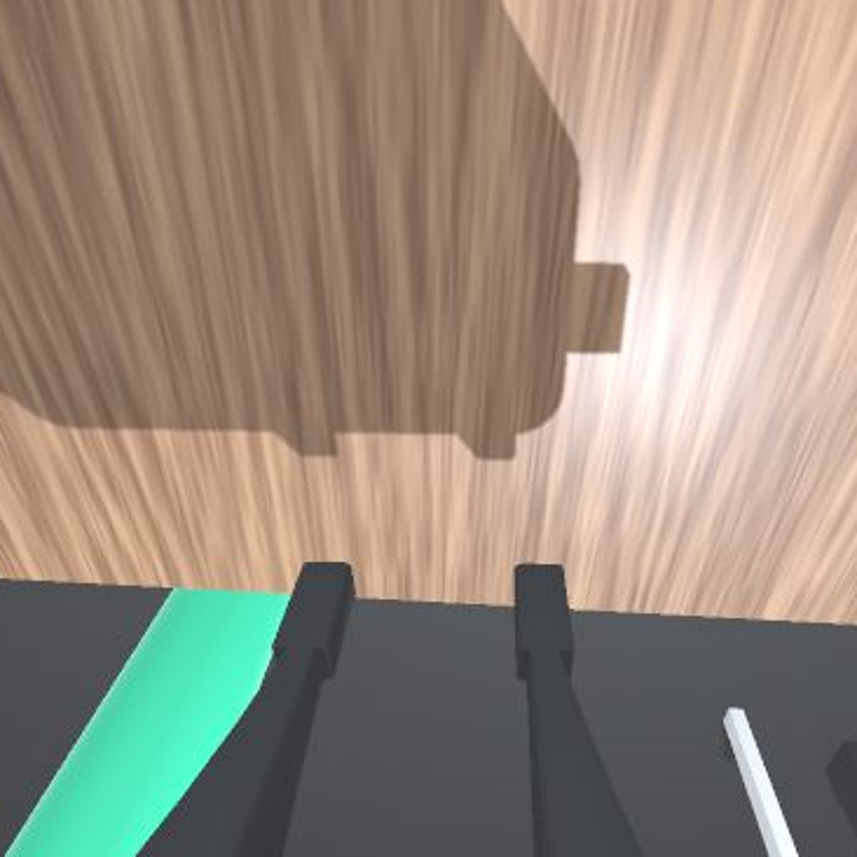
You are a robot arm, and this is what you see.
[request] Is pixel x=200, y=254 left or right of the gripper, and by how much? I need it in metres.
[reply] left by 0.040 metres
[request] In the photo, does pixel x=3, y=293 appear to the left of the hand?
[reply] yep
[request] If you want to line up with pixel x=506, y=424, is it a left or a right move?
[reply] right
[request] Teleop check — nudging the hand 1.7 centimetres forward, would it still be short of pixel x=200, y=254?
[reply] yep
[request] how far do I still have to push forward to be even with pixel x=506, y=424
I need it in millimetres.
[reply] around 28 millimetres
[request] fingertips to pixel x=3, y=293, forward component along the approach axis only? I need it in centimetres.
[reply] around 2.9 centimetres
